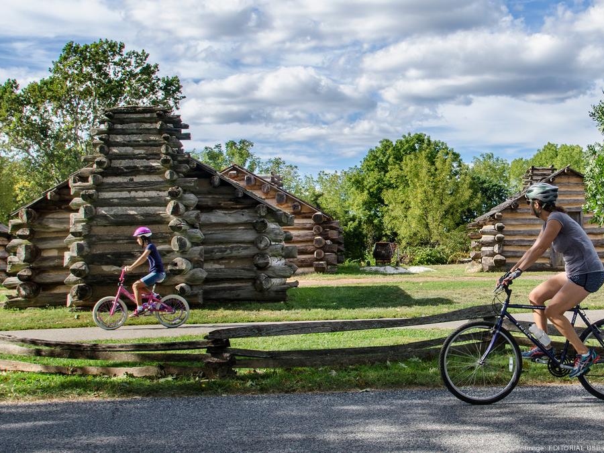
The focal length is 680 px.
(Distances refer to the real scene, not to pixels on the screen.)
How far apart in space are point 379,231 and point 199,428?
145ft

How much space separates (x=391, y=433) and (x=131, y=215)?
12293 mm

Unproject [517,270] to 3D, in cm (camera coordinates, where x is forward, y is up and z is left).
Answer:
(673, -44, -216)

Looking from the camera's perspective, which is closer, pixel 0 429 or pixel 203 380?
pixel 0 429

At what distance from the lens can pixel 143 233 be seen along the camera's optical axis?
1414cm

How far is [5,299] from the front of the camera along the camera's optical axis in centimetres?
2011

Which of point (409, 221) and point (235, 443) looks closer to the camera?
point (235, 443)

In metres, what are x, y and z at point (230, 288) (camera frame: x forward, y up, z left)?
(18.10, -1.65, 1.88)

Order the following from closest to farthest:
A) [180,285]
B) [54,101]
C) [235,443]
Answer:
[235,443]
[180,285]
[54,101]

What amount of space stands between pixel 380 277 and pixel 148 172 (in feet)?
43.4

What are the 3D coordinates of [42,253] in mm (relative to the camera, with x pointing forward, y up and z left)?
(18536, -716, 6905)

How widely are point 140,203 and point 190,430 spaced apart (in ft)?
38.1

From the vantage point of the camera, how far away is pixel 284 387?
25.2ft

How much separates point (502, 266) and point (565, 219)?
2454cm

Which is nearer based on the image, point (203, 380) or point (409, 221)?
point (203, 380)

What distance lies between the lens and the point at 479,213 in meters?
59.6

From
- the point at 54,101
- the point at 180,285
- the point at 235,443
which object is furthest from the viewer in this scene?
the point at 54,101

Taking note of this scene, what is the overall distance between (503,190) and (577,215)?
32.5 meters

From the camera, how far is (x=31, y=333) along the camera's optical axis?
44.3 ft

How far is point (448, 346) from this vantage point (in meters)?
6.97

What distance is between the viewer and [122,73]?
142 ft

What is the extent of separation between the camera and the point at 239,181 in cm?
3374

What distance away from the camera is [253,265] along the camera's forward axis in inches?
722
